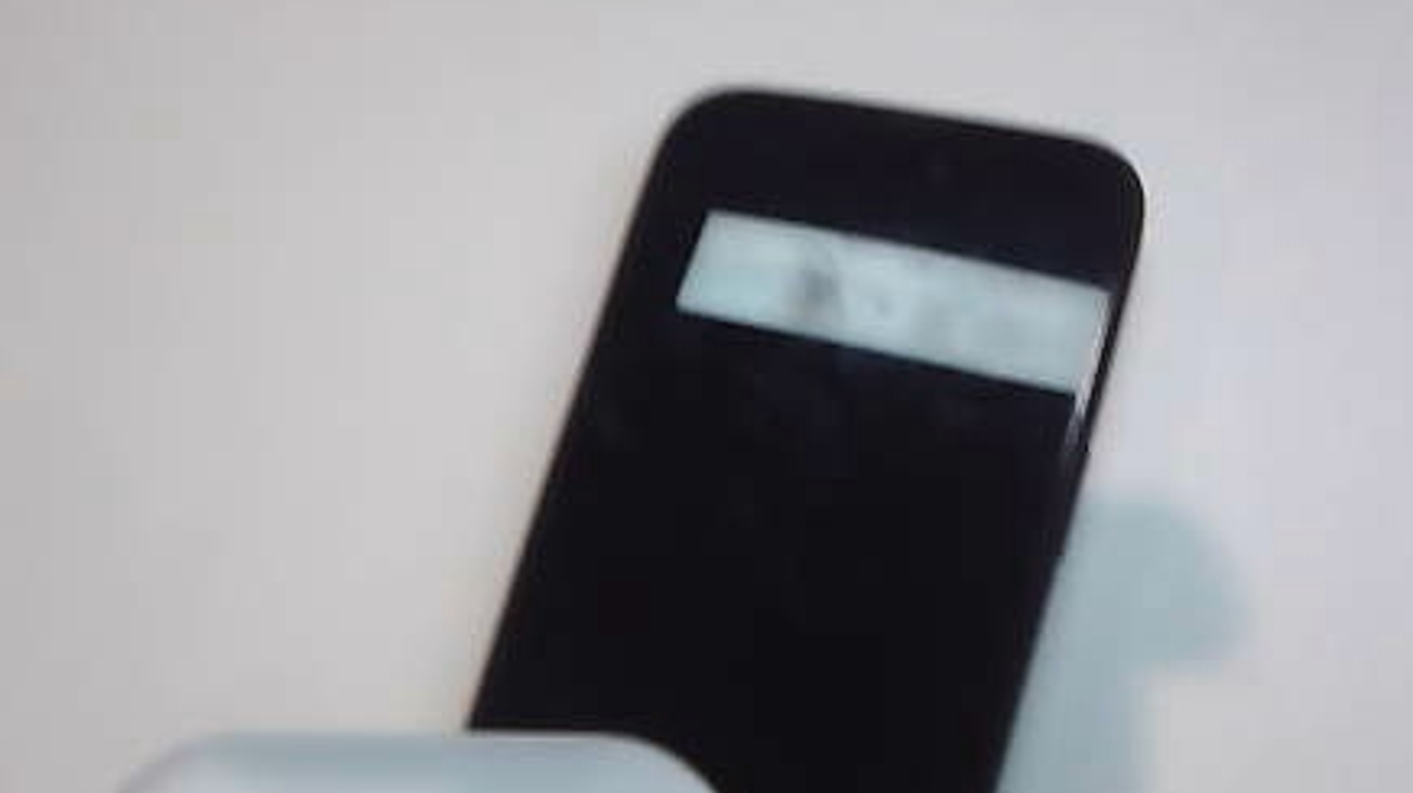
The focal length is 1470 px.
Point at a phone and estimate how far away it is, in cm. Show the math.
Pixel: (787, 563)
Edge pixels: (541, 503), (1034, 634)
Apparent size = sqrt((1034 - 541)^2 + (634 - 503)^2) = 510 px
True size: about 8.0 cm
Depth = focal length * true size / apparent size = 1470 * 8.0 / 510 = 23.1 cm
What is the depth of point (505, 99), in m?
0.277
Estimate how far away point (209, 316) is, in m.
0.283
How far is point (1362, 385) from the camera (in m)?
0.223
